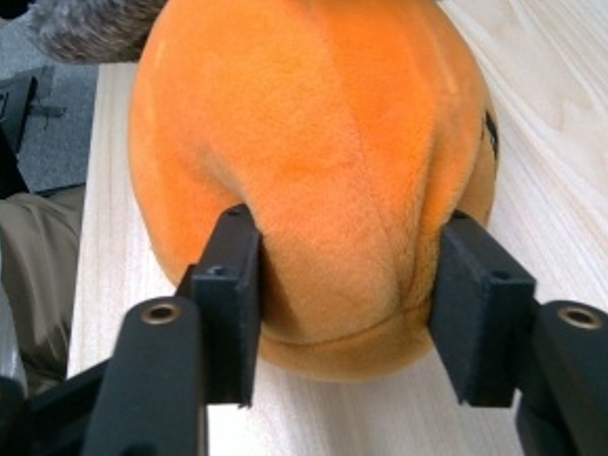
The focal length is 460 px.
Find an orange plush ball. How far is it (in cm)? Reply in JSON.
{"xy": [310, 99], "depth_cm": 8.4}
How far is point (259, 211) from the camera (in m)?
0.086
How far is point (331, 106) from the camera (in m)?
0.084
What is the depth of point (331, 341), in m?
0.090
